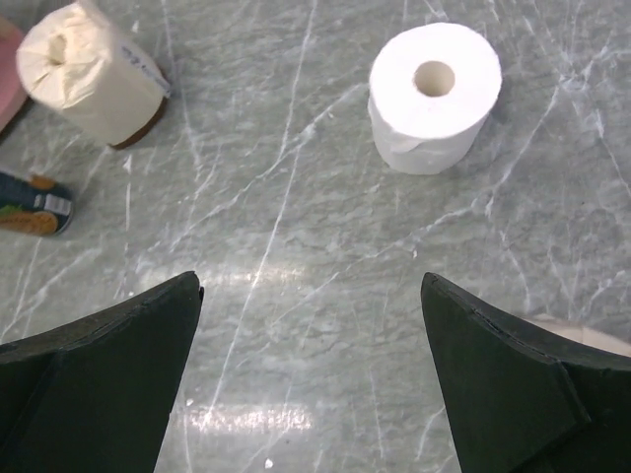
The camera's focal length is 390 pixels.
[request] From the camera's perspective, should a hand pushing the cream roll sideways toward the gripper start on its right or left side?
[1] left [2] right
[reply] [1]
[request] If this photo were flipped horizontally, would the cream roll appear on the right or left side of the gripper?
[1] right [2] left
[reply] [1]
